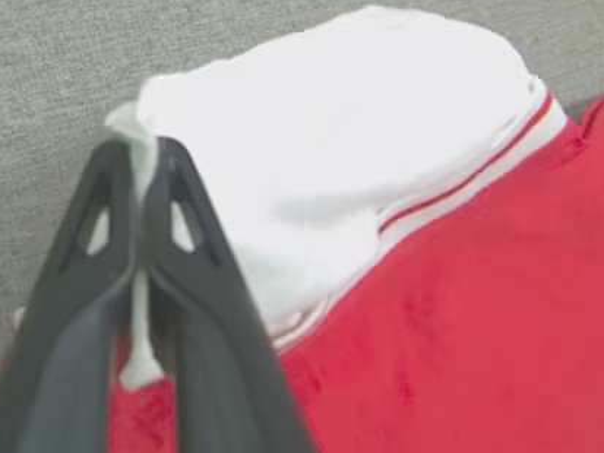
Along the viewing direction, how far away is point <63, 294>? [inches] No need to be exact. Just the number.
3
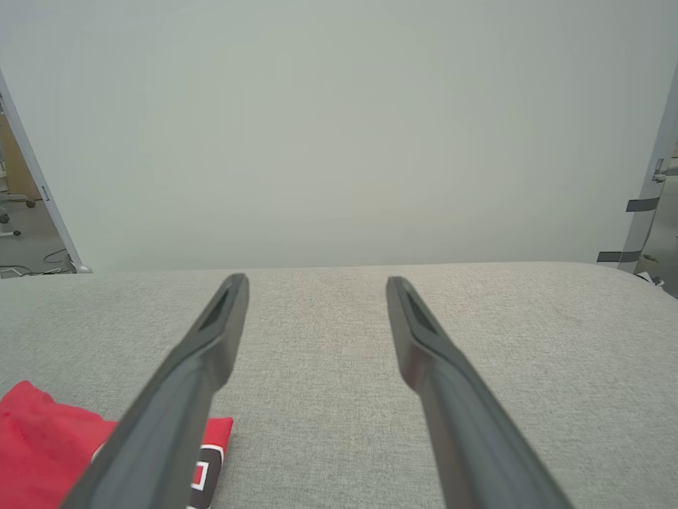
Along the viewing direction, how far away is point <580, 77>? [inches] No need to be exact. Just the number.
21
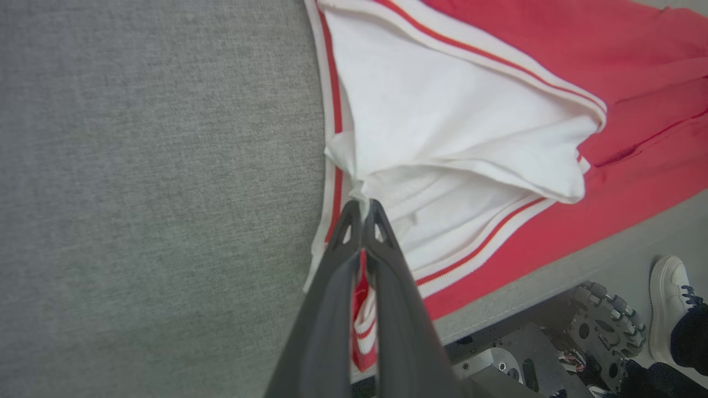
Along the viewing direction, how far away is point <172, 214>? [inches] No need to be exact. Just the number.
4
